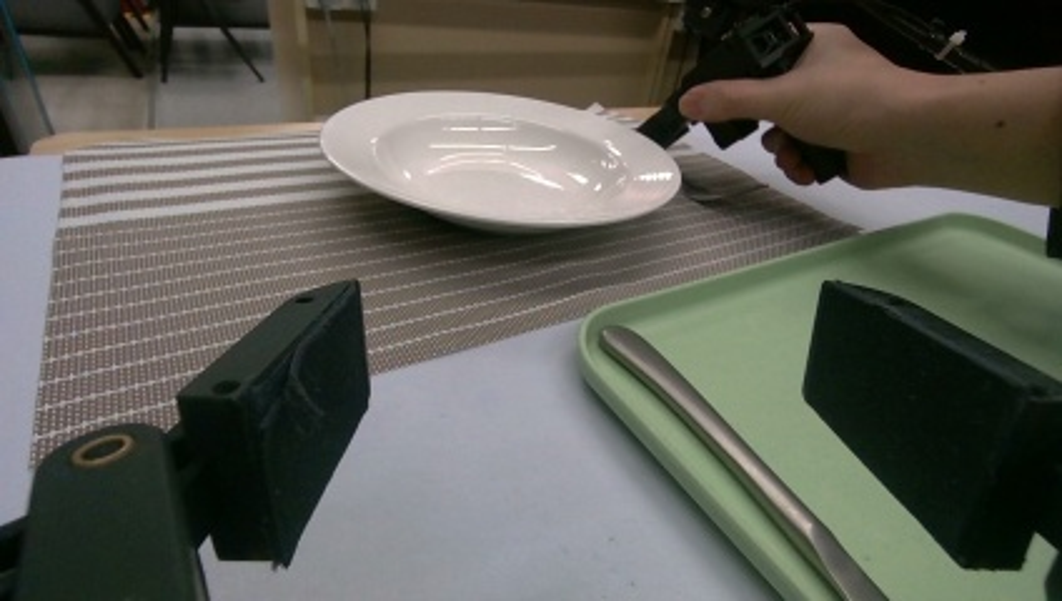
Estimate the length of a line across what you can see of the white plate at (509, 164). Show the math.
Physical span ≈ 19.8 cm
Edges: (320, 137), (678, 188)
Span in pixels = √((678 − 320)² + (188 − 137)²) = 362 px
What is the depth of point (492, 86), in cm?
168.0
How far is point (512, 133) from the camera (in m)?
0.389
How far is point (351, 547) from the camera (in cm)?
14.9
